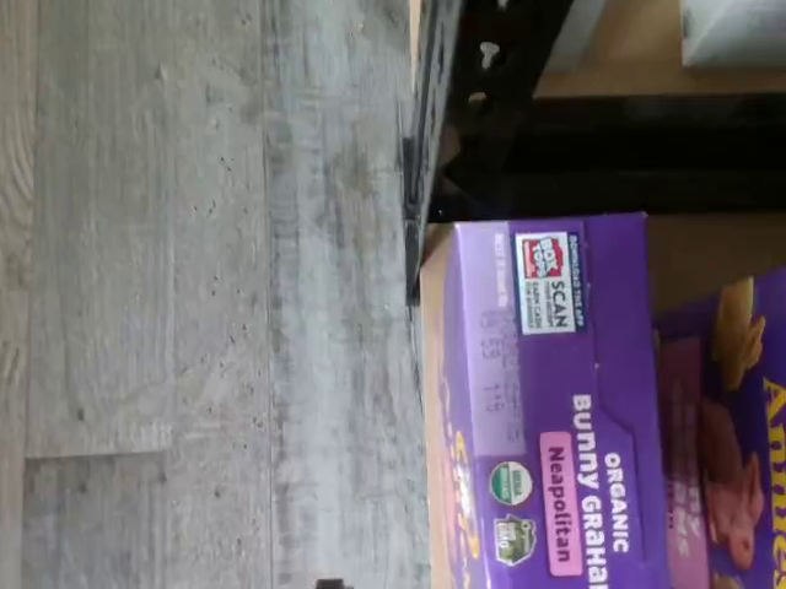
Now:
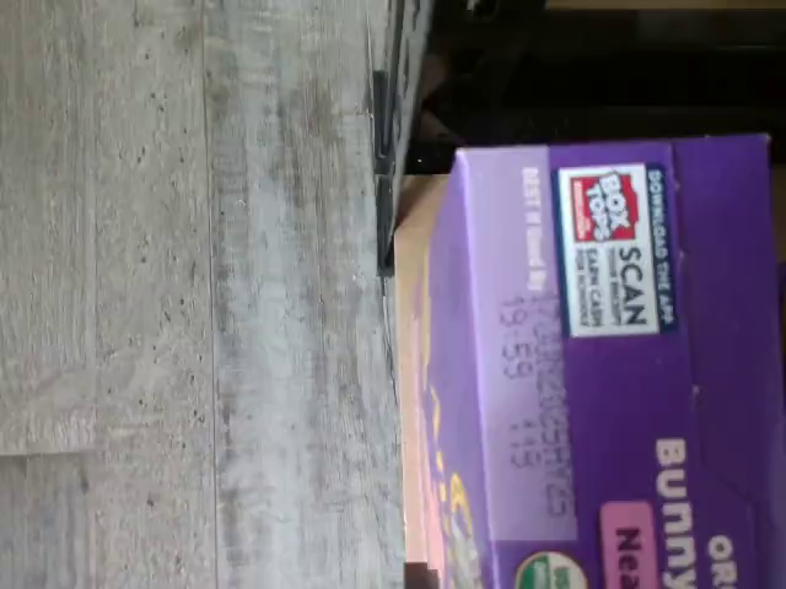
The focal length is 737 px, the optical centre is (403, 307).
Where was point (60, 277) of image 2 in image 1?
[145, 307]
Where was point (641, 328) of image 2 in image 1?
[565, 328]
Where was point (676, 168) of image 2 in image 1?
[586, 235]
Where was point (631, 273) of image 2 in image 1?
[559, 296]
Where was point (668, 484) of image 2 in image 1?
[580, 421]
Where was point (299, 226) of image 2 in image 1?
[340, 263]
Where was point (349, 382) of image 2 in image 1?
[382, 394]
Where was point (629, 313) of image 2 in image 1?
[557, 320]
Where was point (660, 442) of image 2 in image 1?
[575, 396]
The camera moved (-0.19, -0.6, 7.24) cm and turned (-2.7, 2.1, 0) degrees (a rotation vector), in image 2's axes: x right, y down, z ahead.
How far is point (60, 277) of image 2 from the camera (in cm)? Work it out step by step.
Same point in image 1: (145, 307)
Lens distortion: small
Without the rotation = (145, 307) rotated by (2.7, -2.1, 0) degrees = (114, 272)
Shift in x = 114 - 60 = 54 px
Pixels from centre = 114 - 403 = -289 px
Depth = (focal length * move right - pixels from centre * move ahead) / shift = (737 * (-0.19) - (-289) * 7.24) / 54 = (-140.03 - (-2092.36)) / 54 = 1952.33 / 54 = 36.2 cm
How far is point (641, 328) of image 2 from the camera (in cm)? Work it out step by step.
Same point in image 1: (565, 328)
Lens distortion: small
Without the rotation = (565, 328) rotated by (2.7, -2.1, 0) degrees = (537, 293)
Shift in x = 537 - 641 = -104 px
Pixels from centre = 537 - 403 = 134 px
Depth = (focal length * move right - pixels from centre * move ahead) / shift = (737 * (-0.19) - 134 * 7.24) / (-104) = (-140.03 - 970.16) / (-104) = -1110.19 / (-104) = 10.7 cm
